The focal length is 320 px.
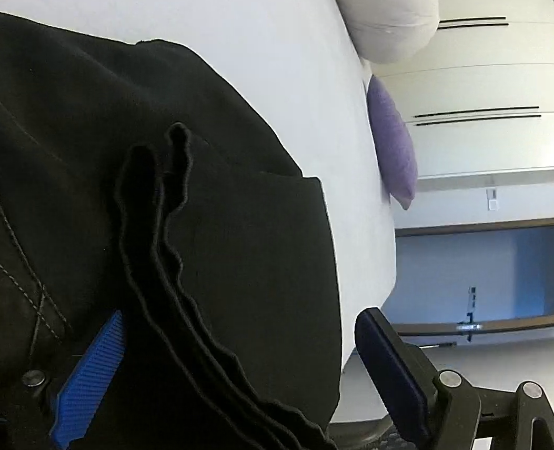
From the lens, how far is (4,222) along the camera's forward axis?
78mm

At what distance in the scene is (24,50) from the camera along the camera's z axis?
0.280ft

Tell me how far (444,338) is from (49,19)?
3.706 m

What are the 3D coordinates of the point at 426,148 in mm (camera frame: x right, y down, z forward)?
(1412, -706, 2756)

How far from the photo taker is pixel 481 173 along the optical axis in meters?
2.605

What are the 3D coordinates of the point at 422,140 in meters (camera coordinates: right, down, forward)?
(1.363, -0.776, 2.746)

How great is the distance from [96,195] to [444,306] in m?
3.693

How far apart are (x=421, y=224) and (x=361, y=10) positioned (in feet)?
8.880

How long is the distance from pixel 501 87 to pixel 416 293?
7.463ft

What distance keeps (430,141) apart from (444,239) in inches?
42.99

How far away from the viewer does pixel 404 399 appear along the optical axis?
0.078 metres

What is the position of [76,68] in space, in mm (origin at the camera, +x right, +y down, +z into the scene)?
(-82, -66, 105)

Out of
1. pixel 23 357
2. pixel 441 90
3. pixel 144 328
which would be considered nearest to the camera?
pixel 23 357

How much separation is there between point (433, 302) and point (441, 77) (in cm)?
227.4

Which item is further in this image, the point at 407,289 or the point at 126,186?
the point at 407,289

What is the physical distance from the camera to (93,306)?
0.105 m

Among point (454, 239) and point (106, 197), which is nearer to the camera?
point (106, 197)

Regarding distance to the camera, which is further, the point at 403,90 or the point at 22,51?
the point at 403,90

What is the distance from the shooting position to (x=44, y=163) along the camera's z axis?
0.092m

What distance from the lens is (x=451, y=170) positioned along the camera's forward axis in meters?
2.720

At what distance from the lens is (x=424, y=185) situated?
2.990 meters

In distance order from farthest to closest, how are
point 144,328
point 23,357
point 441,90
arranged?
point 441,90 → point 144,328 → point 23,357

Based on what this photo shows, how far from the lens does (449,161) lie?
2710 millimetres
